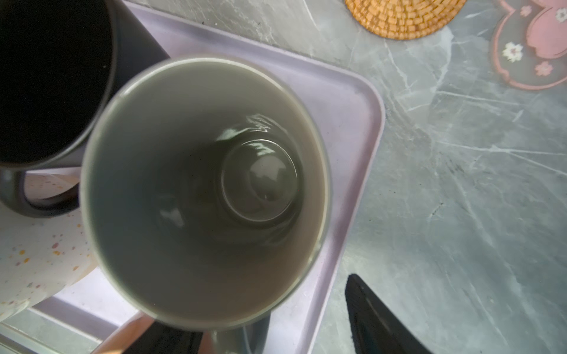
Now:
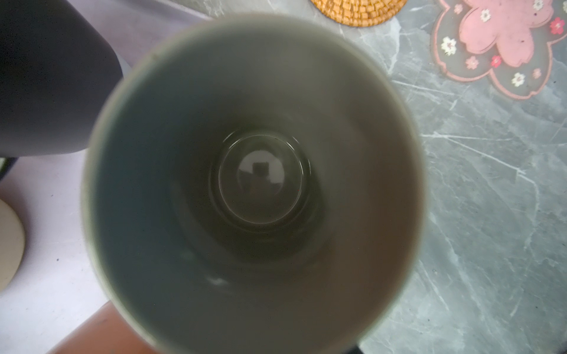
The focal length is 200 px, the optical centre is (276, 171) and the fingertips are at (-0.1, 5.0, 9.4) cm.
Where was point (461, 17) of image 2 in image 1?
[530, 20]
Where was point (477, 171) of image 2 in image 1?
[549, 190]
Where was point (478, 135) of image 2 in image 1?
[551, 149]
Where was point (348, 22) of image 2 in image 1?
[394, 36]
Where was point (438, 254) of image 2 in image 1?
[495, 280]
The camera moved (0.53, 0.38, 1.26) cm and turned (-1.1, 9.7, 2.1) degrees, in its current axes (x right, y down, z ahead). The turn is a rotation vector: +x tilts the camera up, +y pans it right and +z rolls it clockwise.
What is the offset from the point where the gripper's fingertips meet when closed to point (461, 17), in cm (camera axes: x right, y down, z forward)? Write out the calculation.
Match in image 1: (530, 20)
Lens distortion: small
Corrected for the turn = (530, 20) rotated by (1.1, -9.7, -2.1) degrees = (455, 32)
Shift in y = 32 − 17 = 15 px
Pixels from centre = 32 − 171 = -139 px
Depth = (focal length × move down − pixels from centre × move ahead) ÷ shift = (200 × 0.38 − (-139) × 1.26) ÷ 15 = (76 − (-175.14)) ÷ 15 = 251.14 ÷ 15 = 16.7 cm
Right of the camera ≈ 15.5 cm
Down from the camera ≈ -12.0 cm
Offset = (right, down, depth) − fingertips = (15.5, -12.0, 16.7) − (-0.1, 5.0, 9.4) = (15.6, -17.0, 7.3) cm
Between the fingers? no
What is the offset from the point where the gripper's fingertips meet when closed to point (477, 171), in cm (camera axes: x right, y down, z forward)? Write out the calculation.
Match in image 1: (549, 190)
Lens distortion: small
Corrected for the turn = (549, 190) rotated by (1.1, -9.7, -2.1) degrees = (470, 175)
Shift in x = 470 − 477 = -7 px, too small to triangulate
Estimated depth ≈ 18.1 cm
Right of the camera = (x − centre x) × depth ÷ focal length = (477 − 276) × 18.1 ÷ 200 = 18.2 cm
Down from the camera = (y − centre y) × depth ÷ focal length = (171 − 171) × 18.1 ÷ 200 = 0.0 cm
Offset = (right, down, depth) − fingertips = (18.2, 0.0, 18.1) − (-0.1, 5.0, 9.4) = (18.3, -5.0, 8.7) cm
Between the fingers? no
